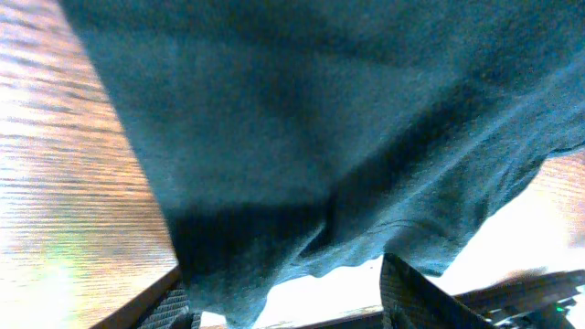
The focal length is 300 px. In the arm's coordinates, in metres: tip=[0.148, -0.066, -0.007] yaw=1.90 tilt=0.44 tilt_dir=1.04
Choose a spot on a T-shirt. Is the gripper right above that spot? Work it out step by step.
T-shirt: at (342, 123)
Going straight down, the gripper lands at: (289, 266)
Error right in the image ≈ 0.015 m
Error up in the image ≈ 0.050 m
Image right, in the arm's axes = (cos(yaw), sin(yaw)) = (cos(1.90), sin(1.90)) = (-0.323, 0.946)
Image up, in the arm's axes = (-sin(yaw), cos(yaw)) = (-0.946, -0.323)
Move = error right × image right + error up × image up = 0.015 × (-0.323, 0.946) + 0.050 × (-0.946, -0.323) = (-0.052, -0.002) m
Target = tip + move = (0.148, -0.066) + (-0.052, -0.002) = (0.096, -0.068) m
Length of the move = √((-0.052)² + (-0.002)²) = 0.052 m
Lined up (within 0.02 m)? 0.052 ≥ 0.02, so no
